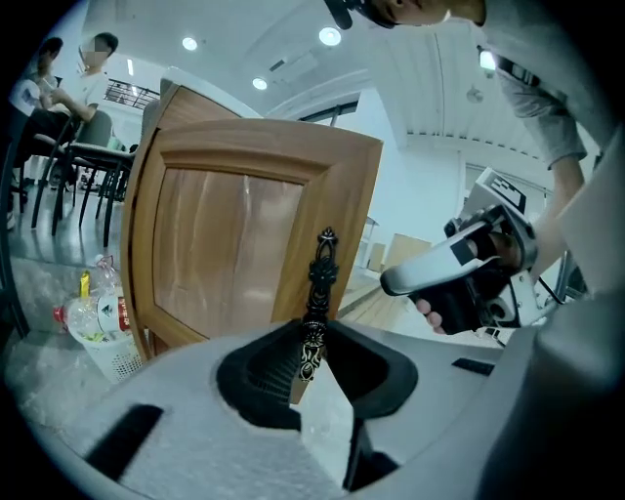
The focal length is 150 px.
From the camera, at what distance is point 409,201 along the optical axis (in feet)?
7.105

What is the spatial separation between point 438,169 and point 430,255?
3063mm

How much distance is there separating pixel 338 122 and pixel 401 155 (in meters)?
2.539

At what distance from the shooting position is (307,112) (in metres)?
4.124

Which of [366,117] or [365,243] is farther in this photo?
[366,117]

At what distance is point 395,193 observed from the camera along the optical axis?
2309 millimetres

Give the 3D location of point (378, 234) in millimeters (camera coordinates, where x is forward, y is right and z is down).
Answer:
(2419, 1130, -224)

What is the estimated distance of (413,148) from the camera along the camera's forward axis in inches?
83.74

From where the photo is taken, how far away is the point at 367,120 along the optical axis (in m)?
2.685

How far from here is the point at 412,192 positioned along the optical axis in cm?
214.2

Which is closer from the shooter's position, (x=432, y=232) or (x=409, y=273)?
(x=409, y=273)

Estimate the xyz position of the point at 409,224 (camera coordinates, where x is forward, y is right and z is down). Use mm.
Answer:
(2153, 1584, -389)

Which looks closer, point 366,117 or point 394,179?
point 394,179

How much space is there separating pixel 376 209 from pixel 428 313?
267.4cm

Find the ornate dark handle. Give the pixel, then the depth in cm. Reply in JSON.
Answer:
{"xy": [319, 273], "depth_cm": 10.4}

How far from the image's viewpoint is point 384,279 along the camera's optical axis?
0.112 metres

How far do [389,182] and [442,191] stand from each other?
3.093 feet

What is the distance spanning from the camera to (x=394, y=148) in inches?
91.73
